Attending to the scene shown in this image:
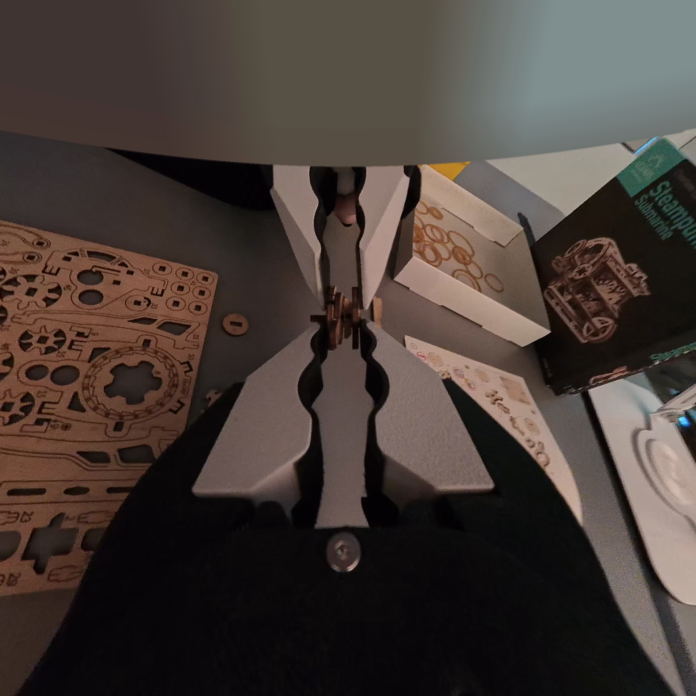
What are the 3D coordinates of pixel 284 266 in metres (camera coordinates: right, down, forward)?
(-0.051, -0.064, 0.231)

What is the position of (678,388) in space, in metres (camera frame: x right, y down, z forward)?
(2.701, 0.327, 2.384)

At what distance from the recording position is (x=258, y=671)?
0.038m

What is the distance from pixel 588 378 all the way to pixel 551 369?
35 millimetres

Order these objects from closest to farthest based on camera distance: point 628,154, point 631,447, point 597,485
point 597,485 → point 631,447 → point 628,154

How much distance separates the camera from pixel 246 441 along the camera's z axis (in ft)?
0.245

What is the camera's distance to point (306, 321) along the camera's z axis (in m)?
0.216

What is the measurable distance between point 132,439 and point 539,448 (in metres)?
0.275

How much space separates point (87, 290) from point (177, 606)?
0.180 m

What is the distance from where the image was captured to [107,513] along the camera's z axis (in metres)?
0.123

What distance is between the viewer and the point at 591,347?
27.5 cm

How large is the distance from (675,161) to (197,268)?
40.7 centimetres

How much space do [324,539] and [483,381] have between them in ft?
0.798

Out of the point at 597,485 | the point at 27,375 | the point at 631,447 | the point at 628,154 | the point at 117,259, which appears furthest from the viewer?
the point at 628,154

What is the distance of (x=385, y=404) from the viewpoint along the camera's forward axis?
8.6cm

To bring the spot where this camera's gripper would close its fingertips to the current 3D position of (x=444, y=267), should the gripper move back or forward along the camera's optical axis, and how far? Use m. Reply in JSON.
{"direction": "forward", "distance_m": 0.177}

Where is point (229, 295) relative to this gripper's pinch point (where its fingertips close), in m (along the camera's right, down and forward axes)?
(-0.079, -0.022, 0.045)

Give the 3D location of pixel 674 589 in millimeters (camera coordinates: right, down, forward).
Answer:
(269, 198, 240)

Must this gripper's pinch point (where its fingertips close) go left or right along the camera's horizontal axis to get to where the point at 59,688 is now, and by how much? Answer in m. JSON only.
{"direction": "left", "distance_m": 0.038}

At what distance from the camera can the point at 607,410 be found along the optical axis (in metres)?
0.327

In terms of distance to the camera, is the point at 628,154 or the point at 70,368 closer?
the point at 70,368

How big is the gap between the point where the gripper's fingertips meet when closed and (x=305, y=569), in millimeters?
116

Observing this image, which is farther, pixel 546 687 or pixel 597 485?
pixel 597 485

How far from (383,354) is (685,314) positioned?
0.268 m

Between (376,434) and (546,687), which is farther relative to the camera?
(376,434)

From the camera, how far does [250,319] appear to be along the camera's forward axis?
197mm

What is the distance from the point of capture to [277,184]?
14.1 cm
